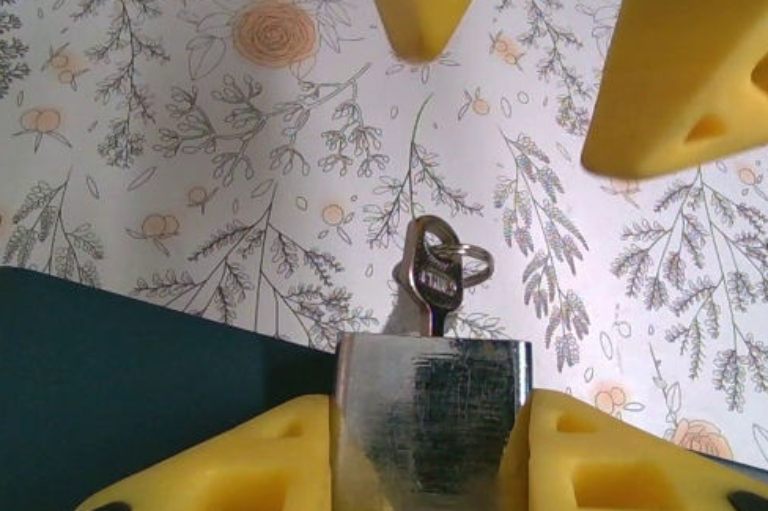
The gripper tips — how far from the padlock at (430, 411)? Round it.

1 cm

